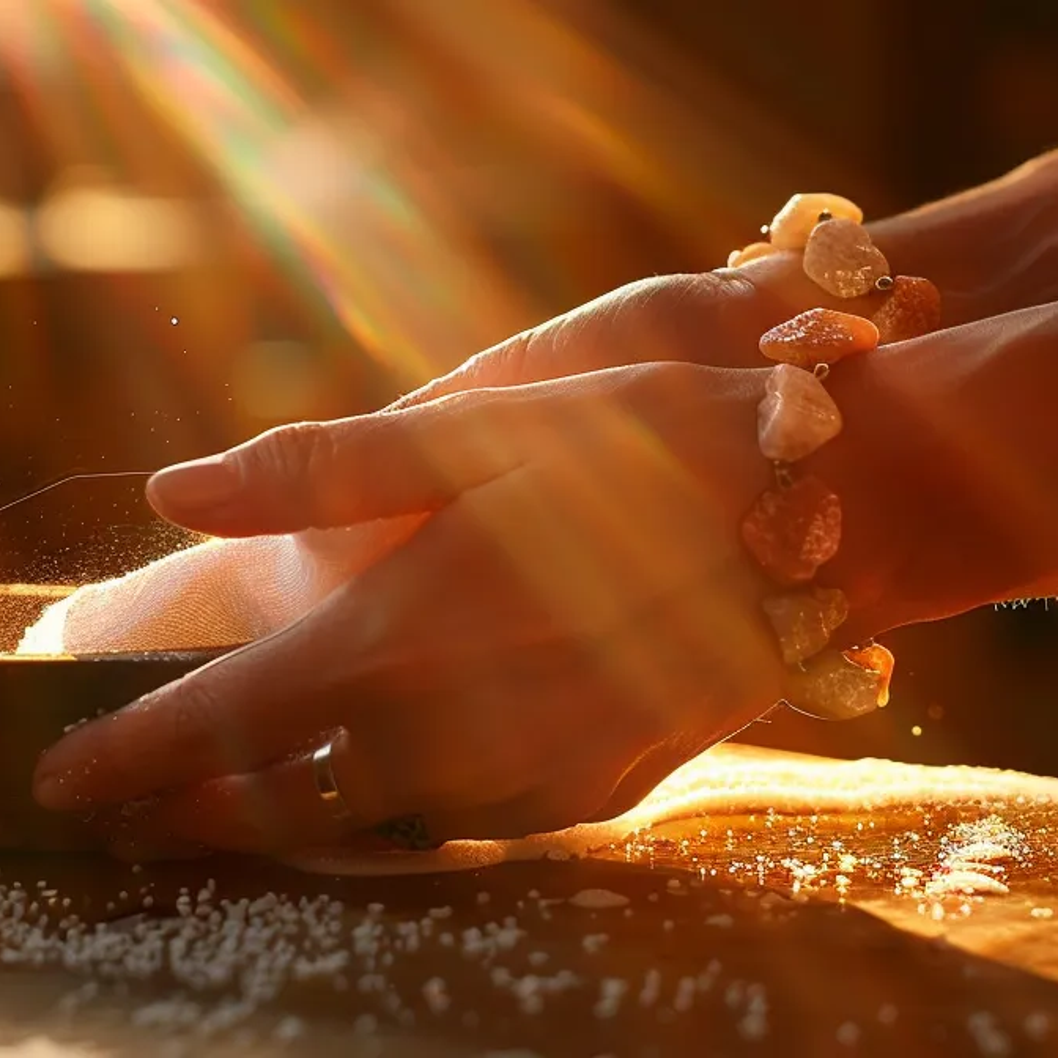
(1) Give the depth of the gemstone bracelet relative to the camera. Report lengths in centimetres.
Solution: 58.8 centimeters
